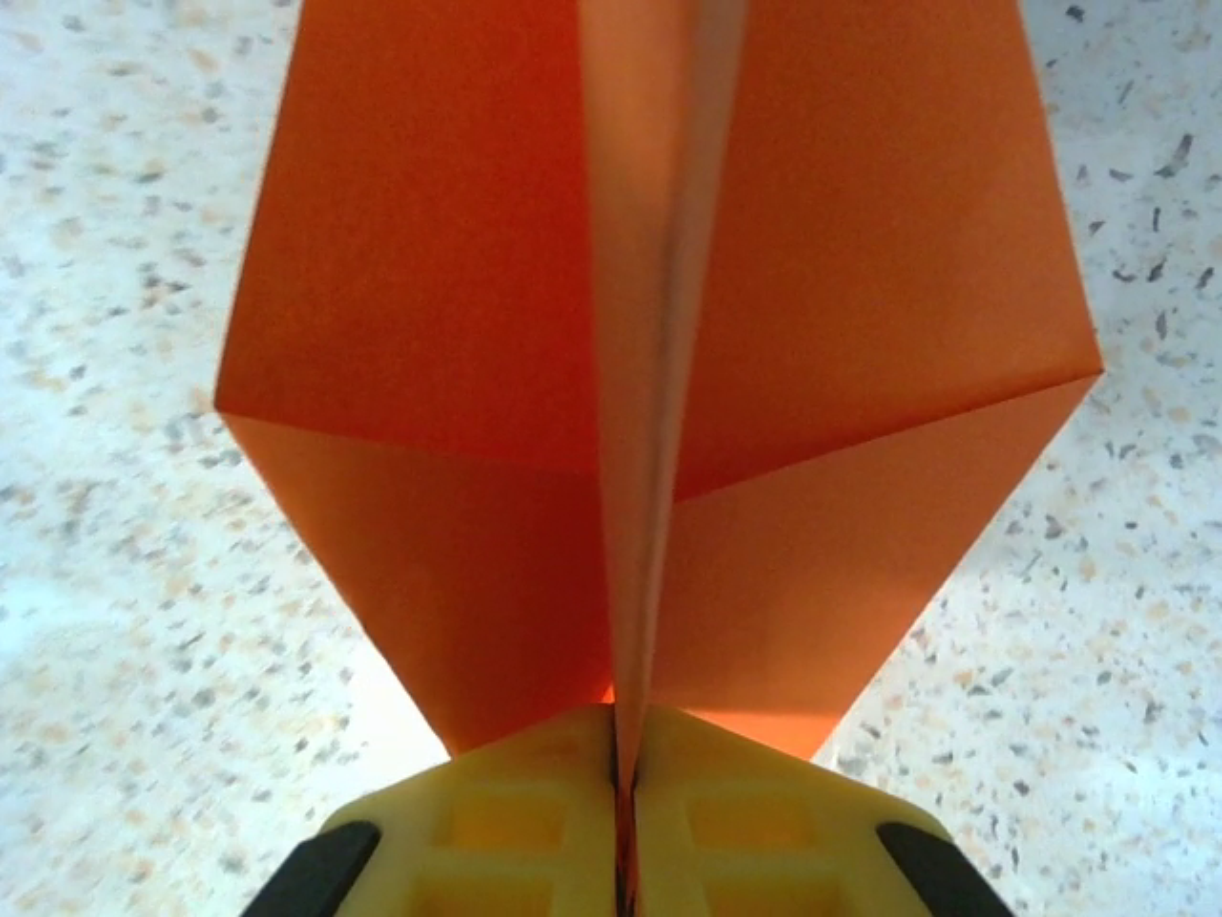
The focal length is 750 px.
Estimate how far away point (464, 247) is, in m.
0.078
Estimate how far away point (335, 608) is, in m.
0.123
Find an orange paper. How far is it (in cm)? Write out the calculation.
Location: (524, 381)
Edge pixels: (220, 383), (1089, 383)
Size in the image = 1089 - 220 = 869 px
Actual size: about 9.8 cm
Depth = focal length * actual size / size in the image = 750 * 9.8 / 869 = 8.5 cm
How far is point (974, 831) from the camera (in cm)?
12.4
